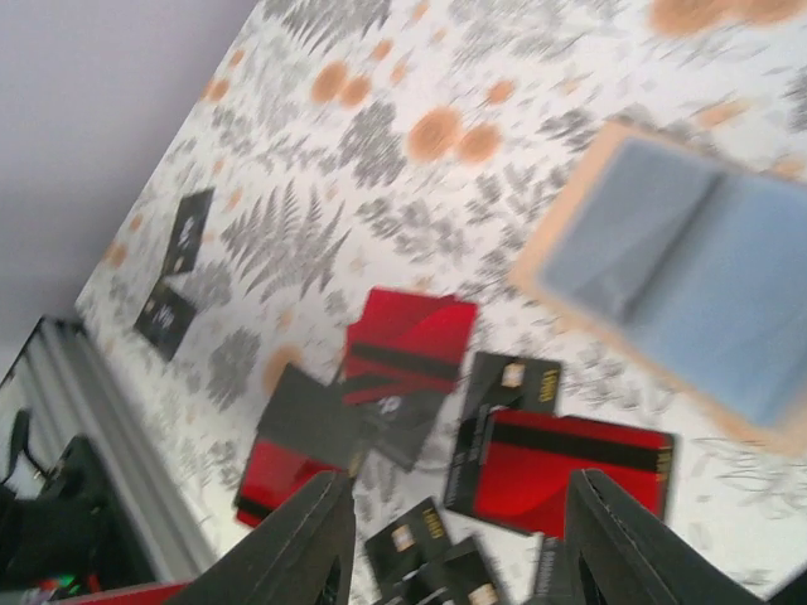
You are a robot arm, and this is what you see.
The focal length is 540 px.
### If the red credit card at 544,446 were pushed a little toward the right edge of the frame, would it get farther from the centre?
Yes.

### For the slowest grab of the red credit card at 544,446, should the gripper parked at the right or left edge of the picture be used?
Left.

